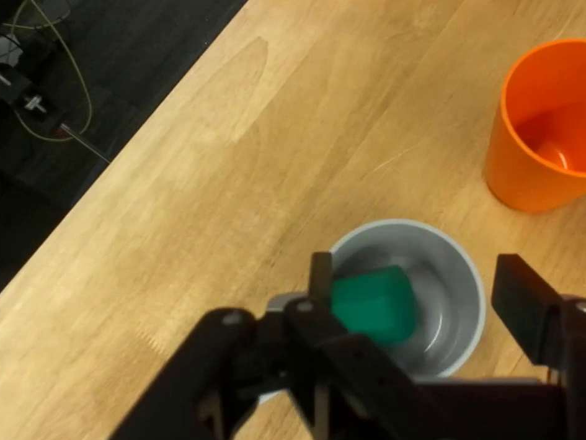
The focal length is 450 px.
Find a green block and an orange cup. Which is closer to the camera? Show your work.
Green block: at (374, 303), depth ≈ 24.1 cm
Orange cup: at (583, 118), depth ≈ 27.2 cm
Comparison: 24.1 < 27.2
Closer to the camera: green block
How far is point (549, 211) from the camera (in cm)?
29.4
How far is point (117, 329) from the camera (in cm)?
29.8
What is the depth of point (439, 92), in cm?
32.7
